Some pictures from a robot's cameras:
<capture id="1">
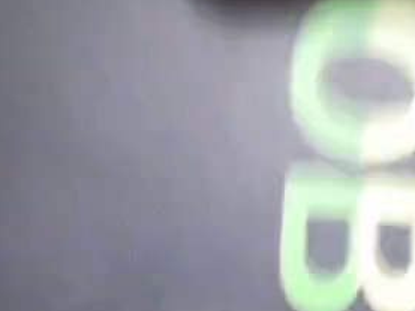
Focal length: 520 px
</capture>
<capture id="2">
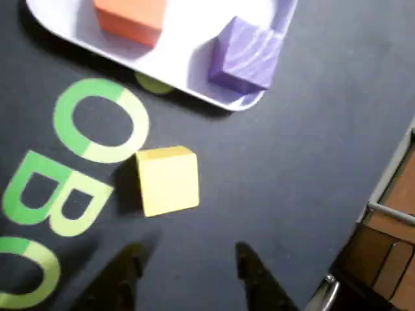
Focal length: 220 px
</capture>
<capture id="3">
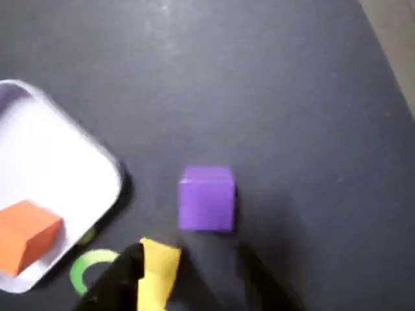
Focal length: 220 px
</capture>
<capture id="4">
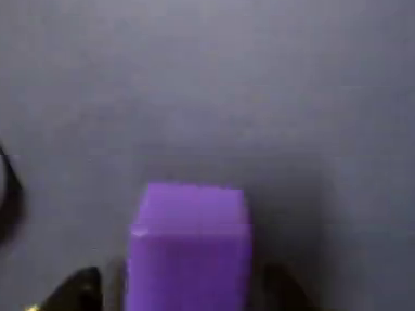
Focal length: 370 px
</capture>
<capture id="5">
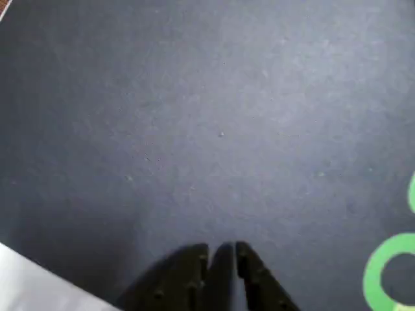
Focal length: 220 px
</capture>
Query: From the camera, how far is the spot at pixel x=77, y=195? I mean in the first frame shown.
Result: It's 0.14 m away.
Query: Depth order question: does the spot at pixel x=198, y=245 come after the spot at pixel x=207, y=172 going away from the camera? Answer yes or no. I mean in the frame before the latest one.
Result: No
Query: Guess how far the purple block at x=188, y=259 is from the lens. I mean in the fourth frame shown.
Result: It's roughly 0.08 m from the lens.
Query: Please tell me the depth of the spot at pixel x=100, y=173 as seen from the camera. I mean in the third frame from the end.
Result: Roughly 0.13 m.
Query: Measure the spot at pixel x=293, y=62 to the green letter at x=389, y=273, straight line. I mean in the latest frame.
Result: It comes to 0.11 m.
